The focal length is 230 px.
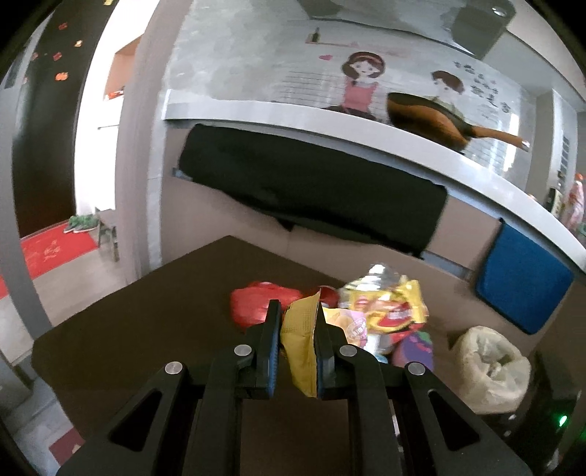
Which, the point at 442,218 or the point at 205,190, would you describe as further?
the point at 205,190

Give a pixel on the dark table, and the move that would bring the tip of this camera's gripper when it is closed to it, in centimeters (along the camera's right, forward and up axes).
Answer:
[147, 330], offset (-20.1, 11.6, -7.9)

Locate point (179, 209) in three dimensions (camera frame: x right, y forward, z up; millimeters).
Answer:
(-364, 649, 120)

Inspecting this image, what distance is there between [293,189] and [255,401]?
15.22 inches

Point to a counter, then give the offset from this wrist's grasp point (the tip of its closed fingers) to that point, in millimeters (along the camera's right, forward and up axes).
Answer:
[329,120], offset (70, 257, 282)

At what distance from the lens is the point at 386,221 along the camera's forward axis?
0.414 meters

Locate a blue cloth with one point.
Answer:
(520, 285)

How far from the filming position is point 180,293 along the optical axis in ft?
1.098

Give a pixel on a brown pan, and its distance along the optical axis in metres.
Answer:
(432, 117), 0.438 metres

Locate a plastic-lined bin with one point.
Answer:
(490, 370)

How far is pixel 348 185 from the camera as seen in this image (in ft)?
1.378

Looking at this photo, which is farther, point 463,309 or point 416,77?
point 416,77

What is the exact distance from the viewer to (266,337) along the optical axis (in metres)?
0.084

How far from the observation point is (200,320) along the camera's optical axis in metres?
0.297

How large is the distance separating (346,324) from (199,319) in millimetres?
245

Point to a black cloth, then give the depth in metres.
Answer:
[311, 190], 0.445 metres

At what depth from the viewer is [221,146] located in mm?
494

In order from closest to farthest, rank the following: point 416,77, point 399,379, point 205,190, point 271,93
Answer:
point 399,379, point 205,190, point 416,77, point 271,93

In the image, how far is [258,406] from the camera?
0.202 meters

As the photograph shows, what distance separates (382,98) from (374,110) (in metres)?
0.073

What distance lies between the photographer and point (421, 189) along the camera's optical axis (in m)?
0.376

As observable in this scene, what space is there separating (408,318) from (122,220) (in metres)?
0.861

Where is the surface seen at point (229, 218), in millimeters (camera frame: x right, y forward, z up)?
(-171, 581, 78)
